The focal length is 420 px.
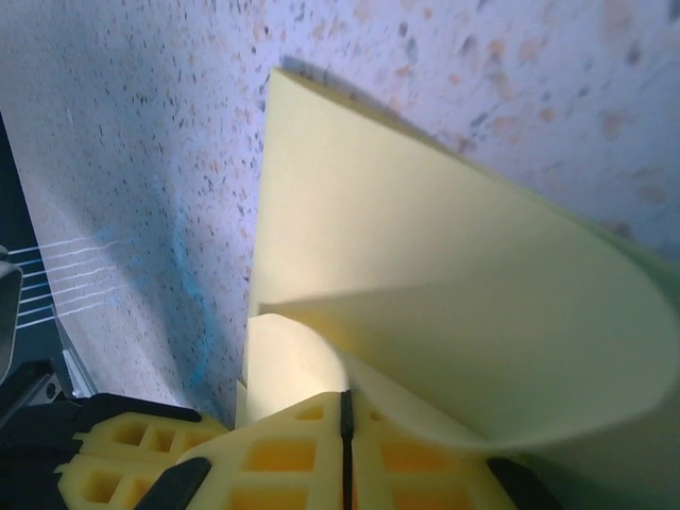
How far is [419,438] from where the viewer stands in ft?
0.228

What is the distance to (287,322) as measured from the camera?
0.102m

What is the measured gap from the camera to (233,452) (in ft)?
0.212

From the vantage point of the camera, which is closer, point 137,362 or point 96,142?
point 96,142

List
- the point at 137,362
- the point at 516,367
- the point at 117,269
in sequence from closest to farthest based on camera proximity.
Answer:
the point at 516,367, the point at 117,269, the point at 137,362

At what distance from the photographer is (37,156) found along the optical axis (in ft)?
1.150

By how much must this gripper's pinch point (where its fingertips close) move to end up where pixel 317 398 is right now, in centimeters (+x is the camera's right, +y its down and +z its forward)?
(-0.6, -0.6, -0.9)

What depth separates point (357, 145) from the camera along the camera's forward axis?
2.80 inches

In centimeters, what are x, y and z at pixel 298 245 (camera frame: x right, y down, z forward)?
(-0.9, -0.3, 9.1)

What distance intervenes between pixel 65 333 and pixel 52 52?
1.463ft

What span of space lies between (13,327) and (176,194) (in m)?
0.062

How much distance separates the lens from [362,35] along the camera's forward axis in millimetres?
67

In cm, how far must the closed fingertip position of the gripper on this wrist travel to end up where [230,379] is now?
7.1

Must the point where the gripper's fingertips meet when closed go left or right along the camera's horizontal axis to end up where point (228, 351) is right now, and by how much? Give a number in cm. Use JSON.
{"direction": "left", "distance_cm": 4.0}

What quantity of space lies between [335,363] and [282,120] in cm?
5.3

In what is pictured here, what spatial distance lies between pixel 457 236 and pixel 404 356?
0.027m

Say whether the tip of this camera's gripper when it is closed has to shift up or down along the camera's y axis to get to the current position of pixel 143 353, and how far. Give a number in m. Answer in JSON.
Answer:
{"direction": "down", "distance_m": 0.020}

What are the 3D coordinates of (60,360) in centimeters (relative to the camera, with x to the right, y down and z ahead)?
(-42.4, 15.3, 62.0)

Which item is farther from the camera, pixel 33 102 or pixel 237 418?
pixel 33 102

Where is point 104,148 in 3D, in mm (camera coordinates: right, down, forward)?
(-111, -52, 193)

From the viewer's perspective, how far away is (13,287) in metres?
0.112

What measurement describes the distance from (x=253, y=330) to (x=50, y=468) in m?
0.074

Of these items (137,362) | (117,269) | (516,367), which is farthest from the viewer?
(137,362)

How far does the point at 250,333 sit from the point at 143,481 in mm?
57

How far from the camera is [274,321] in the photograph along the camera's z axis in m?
0.106

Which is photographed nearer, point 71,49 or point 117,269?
point 71,49

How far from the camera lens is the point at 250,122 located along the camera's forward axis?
0.098 m
